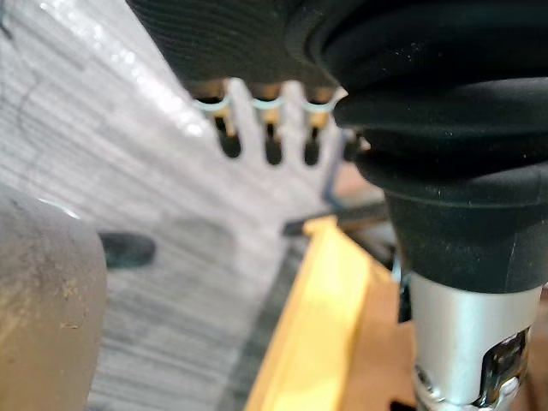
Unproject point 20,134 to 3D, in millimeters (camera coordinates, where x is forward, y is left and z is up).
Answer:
(424, 434, 130)

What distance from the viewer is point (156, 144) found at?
0.546m

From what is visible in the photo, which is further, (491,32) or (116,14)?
(116,14)

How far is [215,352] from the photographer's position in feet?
1.801

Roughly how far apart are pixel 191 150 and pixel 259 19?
1.787 ft

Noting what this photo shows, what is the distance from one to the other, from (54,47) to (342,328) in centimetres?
74.7

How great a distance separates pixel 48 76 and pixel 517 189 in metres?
0.664

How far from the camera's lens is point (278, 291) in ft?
2.139

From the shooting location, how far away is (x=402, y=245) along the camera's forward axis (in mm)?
109

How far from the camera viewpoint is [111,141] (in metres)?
0.500

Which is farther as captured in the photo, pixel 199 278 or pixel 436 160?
pixel 199 278

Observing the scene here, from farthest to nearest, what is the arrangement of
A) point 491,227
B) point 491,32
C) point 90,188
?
1. point 90,188
2. point 491,227
3. point 491,32

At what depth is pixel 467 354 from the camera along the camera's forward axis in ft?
0.393

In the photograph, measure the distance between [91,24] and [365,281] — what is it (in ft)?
2.497

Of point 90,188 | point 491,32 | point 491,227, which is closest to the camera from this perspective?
point 491,32

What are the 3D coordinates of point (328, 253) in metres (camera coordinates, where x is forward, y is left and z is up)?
(0.500, -0.090, -0.077)

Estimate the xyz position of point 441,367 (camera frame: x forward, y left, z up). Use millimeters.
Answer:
(131, -81, -78)

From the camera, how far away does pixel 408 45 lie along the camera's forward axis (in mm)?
66

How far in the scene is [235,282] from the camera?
598mm

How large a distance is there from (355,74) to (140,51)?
65.7cm

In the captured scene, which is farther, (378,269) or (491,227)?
(378,269)

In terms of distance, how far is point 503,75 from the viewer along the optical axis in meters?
0.064

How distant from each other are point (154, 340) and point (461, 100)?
0.582m
